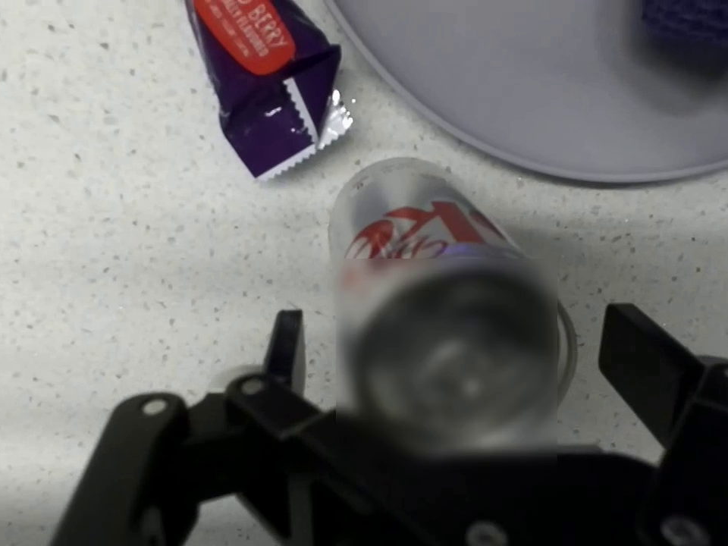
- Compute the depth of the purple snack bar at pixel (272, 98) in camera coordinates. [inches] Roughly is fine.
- 7 in.
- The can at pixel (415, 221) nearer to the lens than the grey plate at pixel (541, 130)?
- Yes.
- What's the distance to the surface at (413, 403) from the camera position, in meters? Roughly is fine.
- 0.13 m.
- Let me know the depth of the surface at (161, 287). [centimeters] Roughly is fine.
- 23 cm.
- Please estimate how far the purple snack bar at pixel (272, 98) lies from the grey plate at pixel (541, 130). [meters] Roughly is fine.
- 0.10 m.
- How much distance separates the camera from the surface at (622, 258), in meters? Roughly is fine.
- 0.24 m.
